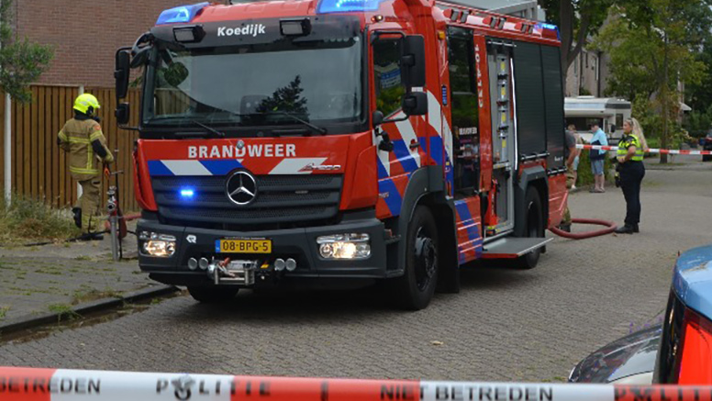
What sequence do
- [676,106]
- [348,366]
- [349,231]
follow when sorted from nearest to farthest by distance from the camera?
[348,366], [349,231], [676,106]

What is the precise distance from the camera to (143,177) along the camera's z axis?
1144 cm

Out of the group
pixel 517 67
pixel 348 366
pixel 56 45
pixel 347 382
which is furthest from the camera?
pixel 56 45

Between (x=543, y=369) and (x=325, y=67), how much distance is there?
10.9 feet

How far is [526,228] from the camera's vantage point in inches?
576

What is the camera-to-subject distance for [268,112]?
36.3 ft

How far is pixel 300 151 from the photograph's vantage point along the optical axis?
35.5 ft

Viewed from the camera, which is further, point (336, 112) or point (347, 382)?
point (336, 112)

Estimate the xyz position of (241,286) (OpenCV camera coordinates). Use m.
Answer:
(-0.98, 0.74, 11.25)

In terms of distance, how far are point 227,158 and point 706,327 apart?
8.48 metres

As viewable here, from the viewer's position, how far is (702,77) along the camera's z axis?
7265cm

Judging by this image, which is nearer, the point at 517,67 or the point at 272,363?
the point at 272,363

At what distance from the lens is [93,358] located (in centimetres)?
941

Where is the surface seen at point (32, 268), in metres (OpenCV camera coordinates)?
(-3.47, 0.73, 13.95)

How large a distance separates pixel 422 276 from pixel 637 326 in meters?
1.90

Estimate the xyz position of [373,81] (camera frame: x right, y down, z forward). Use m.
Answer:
(0.14, -1.00, 11.08)

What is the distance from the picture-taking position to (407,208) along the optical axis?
447 inches

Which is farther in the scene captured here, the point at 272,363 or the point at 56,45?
the point at 56,45

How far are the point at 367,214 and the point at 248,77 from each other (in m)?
1.58

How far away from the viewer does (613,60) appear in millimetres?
66109

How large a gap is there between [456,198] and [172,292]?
297cm

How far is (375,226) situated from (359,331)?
2.86 feet

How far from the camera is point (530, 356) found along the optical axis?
31.9 feet
